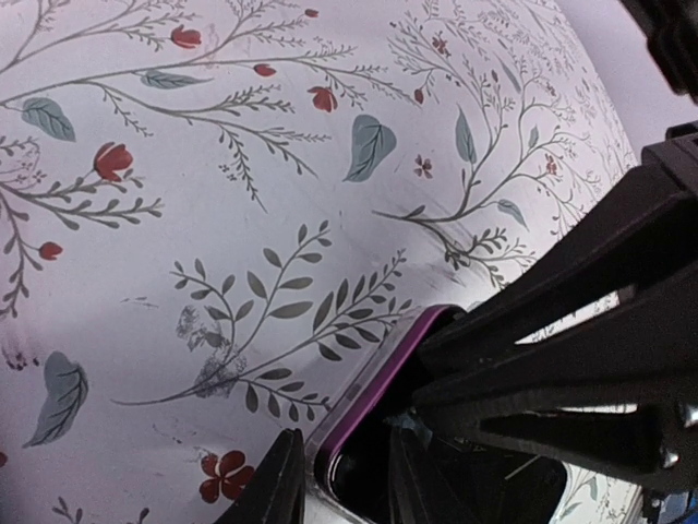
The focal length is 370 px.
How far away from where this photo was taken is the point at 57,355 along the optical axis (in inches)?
2.83

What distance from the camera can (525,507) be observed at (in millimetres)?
112

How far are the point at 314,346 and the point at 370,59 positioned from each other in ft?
0.396

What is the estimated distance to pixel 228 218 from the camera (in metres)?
0.103

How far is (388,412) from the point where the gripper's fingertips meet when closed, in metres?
0.015

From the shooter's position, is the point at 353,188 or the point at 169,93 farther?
the point at 353,188

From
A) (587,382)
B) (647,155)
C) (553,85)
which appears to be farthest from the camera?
(553,85)

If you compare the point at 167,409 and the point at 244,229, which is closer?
the point at 167,409

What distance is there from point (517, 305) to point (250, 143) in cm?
9.0

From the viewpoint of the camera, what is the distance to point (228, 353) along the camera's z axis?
9.6cm

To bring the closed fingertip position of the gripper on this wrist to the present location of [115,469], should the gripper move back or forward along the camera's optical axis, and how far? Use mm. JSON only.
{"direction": "back", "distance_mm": 21}

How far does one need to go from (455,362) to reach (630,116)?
501 mm

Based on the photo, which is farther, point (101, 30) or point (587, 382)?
point (101, 30)

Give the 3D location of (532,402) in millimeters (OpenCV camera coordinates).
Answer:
(39, 30, 66)

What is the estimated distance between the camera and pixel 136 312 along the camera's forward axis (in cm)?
8.5

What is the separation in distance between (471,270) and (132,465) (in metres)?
0.141

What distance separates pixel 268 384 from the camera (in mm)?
99

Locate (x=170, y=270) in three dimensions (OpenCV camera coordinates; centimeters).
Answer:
(-4.7, 0.4, 9.2)

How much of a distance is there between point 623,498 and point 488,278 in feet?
0.910

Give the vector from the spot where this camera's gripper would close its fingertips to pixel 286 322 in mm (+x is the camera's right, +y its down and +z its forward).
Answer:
(-18, -33, 12)

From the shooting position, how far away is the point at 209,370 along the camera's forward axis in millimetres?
92

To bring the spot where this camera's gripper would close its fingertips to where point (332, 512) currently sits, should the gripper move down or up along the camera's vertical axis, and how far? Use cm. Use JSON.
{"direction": "down", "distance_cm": 2.9}

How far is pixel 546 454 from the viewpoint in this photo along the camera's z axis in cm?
7.7

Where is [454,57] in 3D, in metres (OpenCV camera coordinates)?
(0.061, -0.112, 0.183)

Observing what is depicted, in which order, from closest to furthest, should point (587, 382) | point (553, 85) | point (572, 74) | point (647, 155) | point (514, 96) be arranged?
point (587, 382) → point (647, 155) → point (514, 96) → point (553, 85) → point (572, 74)

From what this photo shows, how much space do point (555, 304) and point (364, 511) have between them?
0.253 ft

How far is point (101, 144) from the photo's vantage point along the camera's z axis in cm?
8.7
